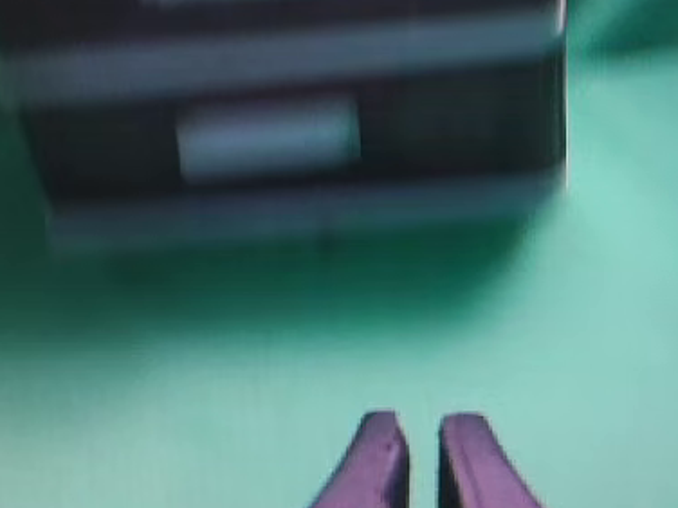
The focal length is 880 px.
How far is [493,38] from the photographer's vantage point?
46.3 cm

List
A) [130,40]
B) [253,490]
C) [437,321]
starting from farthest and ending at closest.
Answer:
[130,40], [437,321], [253,490]

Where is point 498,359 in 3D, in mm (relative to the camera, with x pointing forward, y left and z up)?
(399, -72, -48)

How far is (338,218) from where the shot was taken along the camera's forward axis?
53.3 cm

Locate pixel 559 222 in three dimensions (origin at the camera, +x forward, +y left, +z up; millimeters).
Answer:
(482, -122, 17)

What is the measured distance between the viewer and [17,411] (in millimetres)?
441

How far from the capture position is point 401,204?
1.713 feet

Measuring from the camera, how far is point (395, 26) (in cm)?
47.0

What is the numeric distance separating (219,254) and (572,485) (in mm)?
262

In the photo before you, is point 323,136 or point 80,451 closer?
point 80,451

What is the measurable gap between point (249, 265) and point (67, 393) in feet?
0.385

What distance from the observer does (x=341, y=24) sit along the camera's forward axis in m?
0.475

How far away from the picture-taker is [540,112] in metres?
0.480

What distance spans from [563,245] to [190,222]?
9.07 inches

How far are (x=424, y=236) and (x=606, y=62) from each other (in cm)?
25.7

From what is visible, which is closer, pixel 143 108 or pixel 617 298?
pixel 617 298

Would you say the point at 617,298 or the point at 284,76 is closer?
the point at 617,298

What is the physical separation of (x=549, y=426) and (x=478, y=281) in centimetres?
10.8

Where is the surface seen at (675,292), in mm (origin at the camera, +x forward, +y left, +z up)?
(412, -161, -19)

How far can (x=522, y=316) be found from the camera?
421mm

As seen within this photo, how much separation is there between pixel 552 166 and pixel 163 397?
0.245 metres

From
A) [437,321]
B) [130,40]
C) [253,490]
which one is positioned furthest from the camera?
[130,40]

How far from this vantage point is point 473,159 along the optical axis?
50.1 cm
